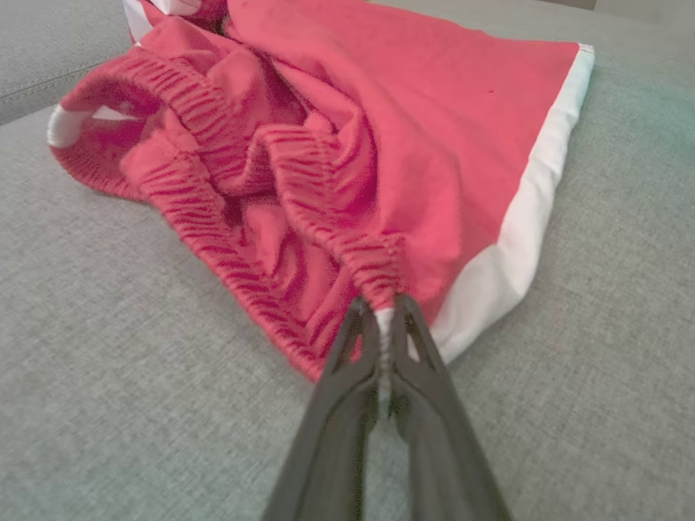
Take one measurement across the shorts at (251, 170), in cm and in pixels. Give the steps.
True span ≈ 17.9 cm
Endpoints: (49, 128), (543, 232)
Span in pixels = √((543 − 49)² + (232 − 128)²) = 505 px
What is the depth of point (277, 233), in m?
0.130
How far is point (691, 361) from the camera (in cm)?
13.2
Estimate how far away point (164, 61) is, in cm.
14.1
